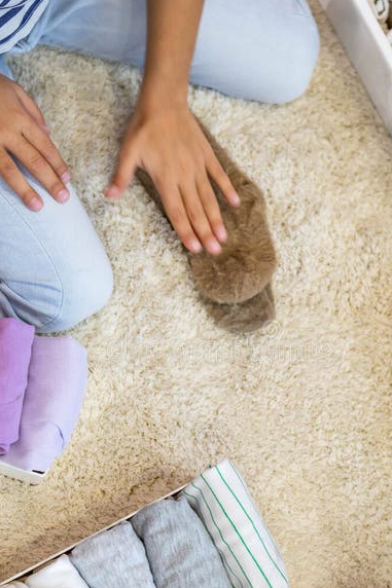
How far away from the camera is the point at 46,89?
3.98 ft

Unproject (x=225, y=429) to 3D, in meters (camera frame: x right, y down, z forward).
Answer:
(0.04, 0.18, 1.13)

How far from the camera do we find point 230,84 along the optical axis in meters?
1.19

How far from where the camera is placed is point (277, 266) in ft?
3.88

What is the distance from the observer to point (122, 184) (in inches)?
39.2

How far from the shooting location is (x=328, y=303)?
46.9 inches

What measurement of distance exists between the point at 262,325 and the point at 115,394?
22cm

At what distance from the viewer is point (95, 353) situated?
114 centimetres

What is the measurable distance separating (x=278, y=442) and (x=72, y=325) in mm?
322

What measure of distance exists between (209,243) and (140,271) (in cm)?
14

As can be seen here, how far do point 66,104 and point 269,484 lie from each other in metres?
0.60

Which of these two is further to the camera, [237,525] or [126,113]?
[126,113]

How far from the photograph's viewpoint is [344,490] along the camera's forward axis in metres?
1.13

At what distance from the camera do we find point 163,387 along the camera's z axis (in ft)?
3.73

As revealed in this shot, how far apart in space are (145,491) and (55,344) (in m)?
0.24

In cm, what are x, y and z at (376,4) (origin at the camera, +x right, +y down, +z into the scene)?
(25, -40, 119)

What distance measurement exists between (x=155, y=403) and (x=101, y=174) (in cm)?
33

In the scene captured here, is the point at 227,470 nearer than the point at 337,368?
Yes

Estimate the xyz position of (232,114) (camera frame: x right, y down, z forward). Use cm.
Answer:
(5, -26, 124)

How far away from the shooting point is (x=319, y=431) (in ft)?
3.76

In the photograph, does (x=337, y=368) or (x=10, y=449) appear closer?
(x=10, y=449)
